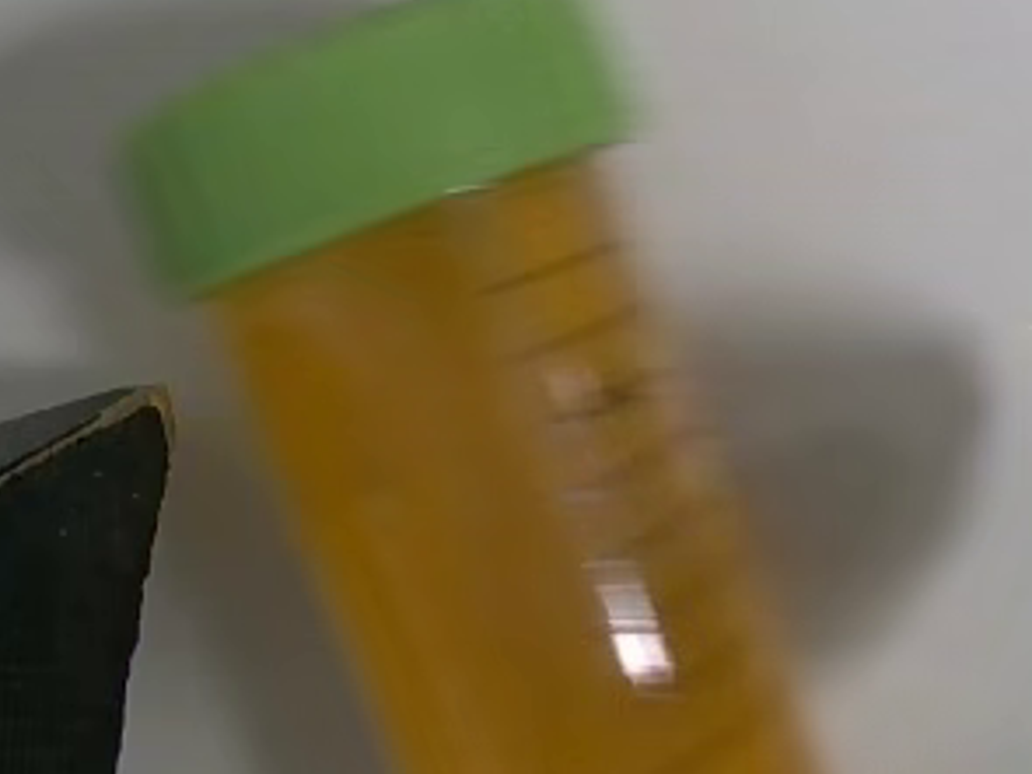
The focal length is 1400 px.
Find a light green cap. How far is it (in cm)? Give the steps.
Location: (442, 92)
Edges: (143, 206), (599, 38)
Size in pixels = √((599 - 143)² + (206 - 38)²) = 486 px
True size ≈ 3.3 cm
Distance from the camera = focal length × true size / size in pixels = 1400 × 3.3 / 486 = 9.5 cm
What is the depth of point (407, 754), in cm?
9.9
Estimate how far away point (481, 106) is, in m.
0.090
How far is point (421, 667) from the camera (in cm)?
9.7
